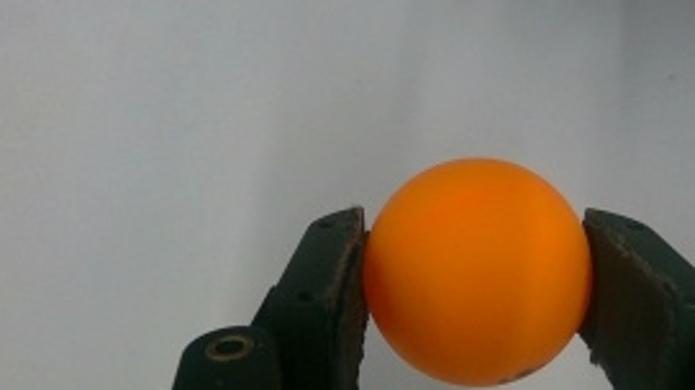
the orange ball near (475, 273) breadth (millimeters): 33
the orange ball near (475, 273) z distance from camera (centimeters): 7.5
